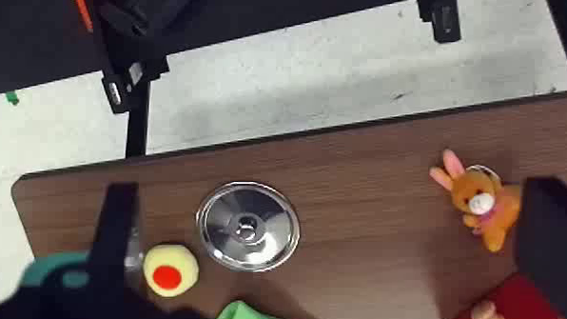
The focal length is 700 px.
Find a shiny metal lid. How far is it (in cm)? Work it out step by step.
Position in the image: (248, 227)
Edge pixels: (198, 227), (300, 227)
Size in pixels = 300 - 198 = 102 px
Physical size ≈ 9.7 cm
Depth = focal length × physical size / size in pixels = 700 × 9.7 / 102 = 66.6 cm
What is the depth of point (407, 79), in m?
1.313
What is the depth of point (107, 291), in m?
0.112
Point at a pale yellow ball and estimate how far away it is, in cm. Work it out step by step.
Position in the image: (172, 266)
Edge pixels: (170, 246), (170, 297)
Size in pixels = 297 - 246 = 51 px
Physical size ≈ 5.1 cm
Depth = focal length × physical size / size in pixels = 700 × 5.1 / 51 = 70.0 cm
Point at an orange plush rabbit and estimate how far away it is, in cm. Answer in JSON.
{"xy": [482, 205], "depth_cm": 58.6}
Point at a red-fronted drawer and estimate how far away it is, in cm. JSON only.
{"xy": [515, 309], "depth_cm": 59.2}
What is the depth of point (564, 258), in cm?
14.4
